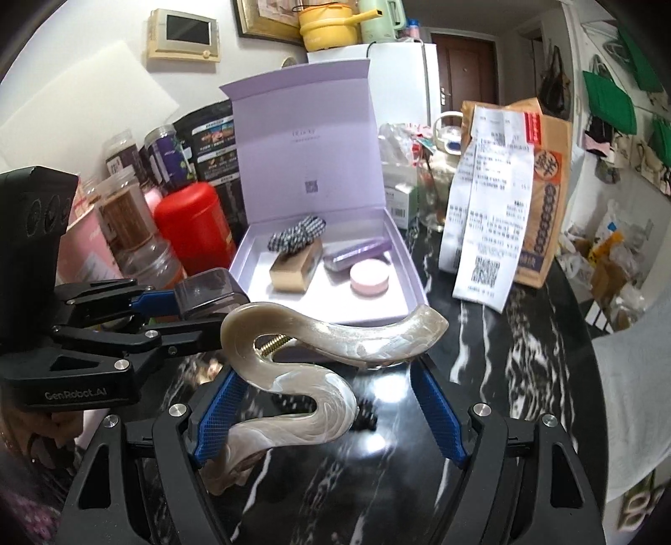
Taking depth into account, what's the distance between the marble table at (x=524, y=356) and the lilac box at (x=402, y=255), in inches?
7.6 inches

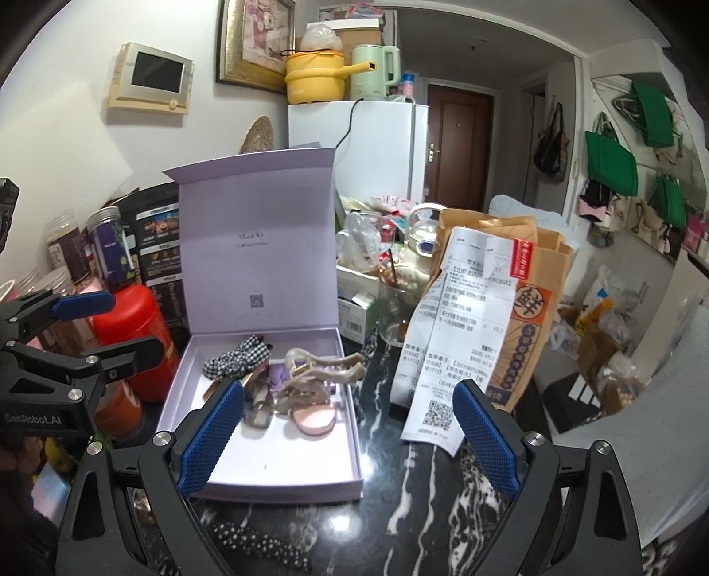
Taking depth into account, what's the distance between pixel (x=409, y=198) and the black marble-patterned tabletop at (x=443, y=487), in inches?
35.6 inches

